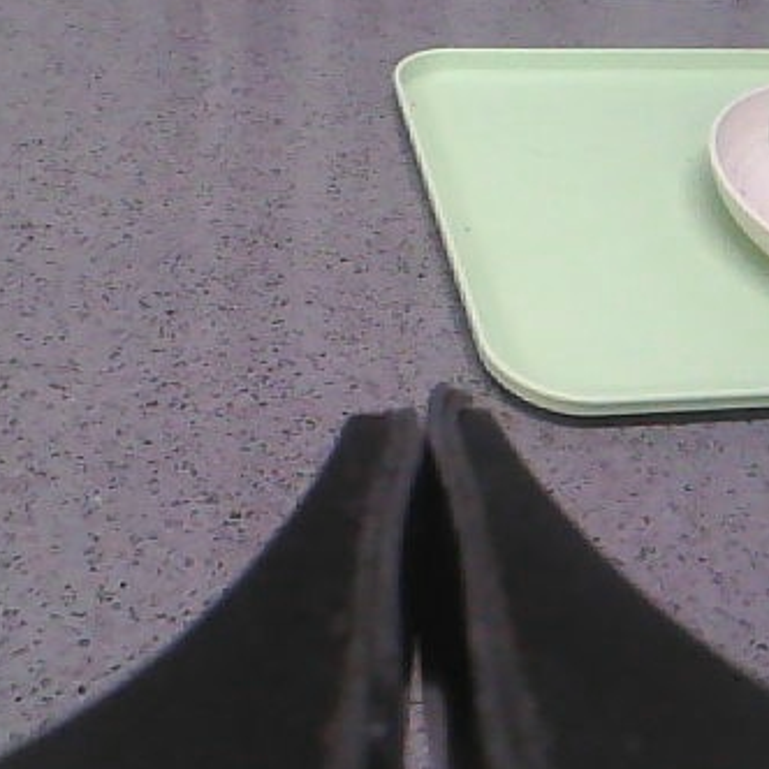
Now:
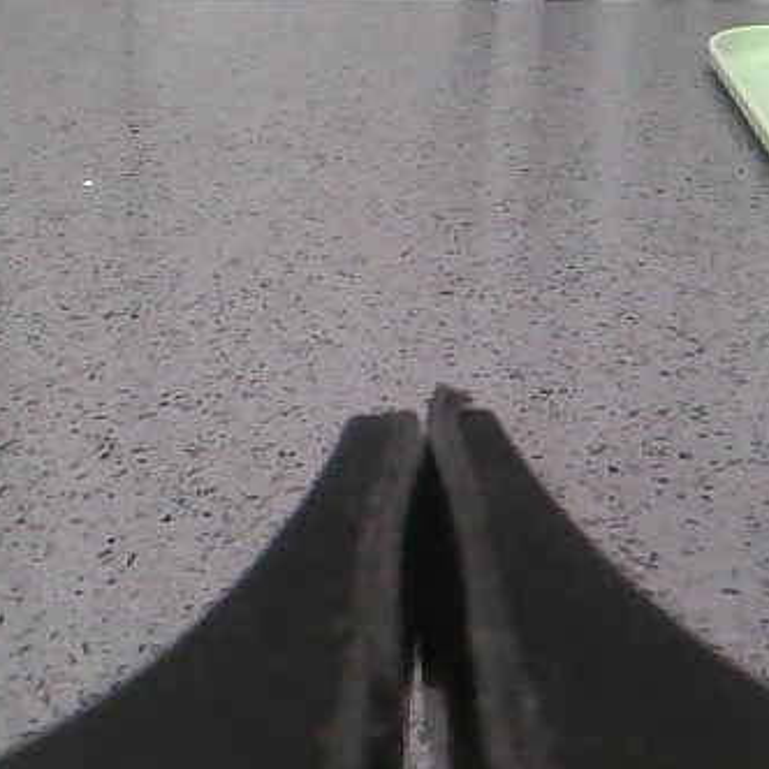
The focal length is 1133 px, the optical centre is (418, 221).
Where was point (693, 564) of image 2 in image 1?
hidden
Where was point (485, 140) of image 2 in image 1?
[189, 194]
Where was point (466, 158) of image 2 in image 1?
[171, 220]
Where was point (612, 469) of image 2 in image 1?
hidden
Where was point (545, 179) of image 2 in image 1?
[243, 247]
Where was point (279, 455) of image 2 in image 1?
[4, 610]
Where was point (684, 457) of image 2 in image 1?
hidden
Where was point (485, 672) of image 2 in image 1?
on the gripper
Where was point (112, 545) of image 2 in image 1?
out of view
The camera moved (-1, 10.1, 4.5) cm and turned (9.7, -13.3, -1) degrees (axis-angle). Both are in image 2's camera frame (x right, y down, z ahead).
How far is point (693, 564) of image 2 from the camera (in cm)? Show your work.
Match in image 1: hidden, so can't triangulate
Depth: about 22.2 cm
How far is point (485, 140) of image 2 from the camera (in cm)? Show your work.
Match in image 1: (189, 194)
Lens distortion: small
Corrected for the turn = (189, 194) rotated by (-9.7, 13.3, 1) degrees = (454, 385)
Shift in y = 385 - 140 = 245 px
Pixels from centre = 385 - 221 = 164 px
Depth = (focal length * move down - pixels from centre * move ahead) / shift = (1133 * 10.1 - 164 * 4.5) / 245 = (11443.3 - 738) / 245 = 10705.3 / 245 = 43.7 cm
